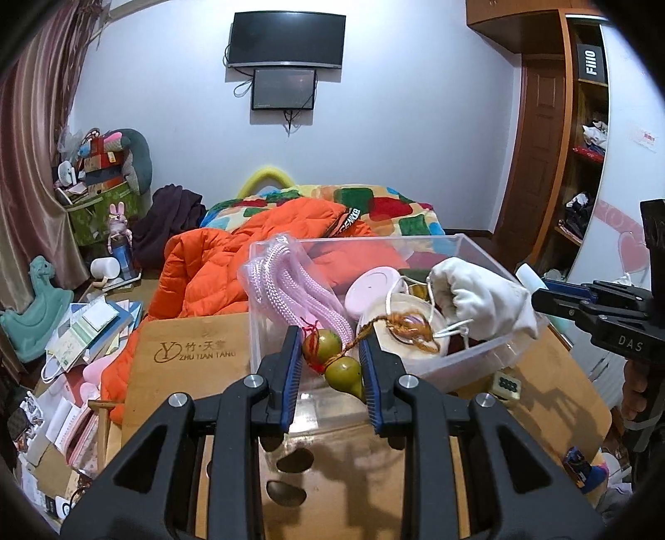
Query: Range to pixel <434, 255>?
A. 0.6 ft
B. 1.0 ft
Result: B. 1.0 ft
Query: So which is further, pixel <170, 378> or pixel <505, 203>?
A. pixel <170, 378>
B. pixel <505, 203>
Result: B. pixel <505, 203>
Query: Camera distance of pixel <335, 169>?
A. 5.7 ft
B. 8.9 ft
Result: A. 5.7 ft
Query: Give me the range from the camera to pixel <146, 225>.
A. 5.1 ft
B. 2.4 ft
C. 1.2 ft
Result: B. 2.4 ft
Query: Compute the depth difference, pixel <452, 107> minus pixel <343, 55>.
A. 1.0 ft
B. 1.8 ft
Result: A. 1.0 ft
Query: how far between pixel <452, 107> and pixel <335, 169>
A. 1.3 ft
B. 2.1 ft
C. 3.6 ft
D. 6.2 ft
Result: C. 3.6 ft
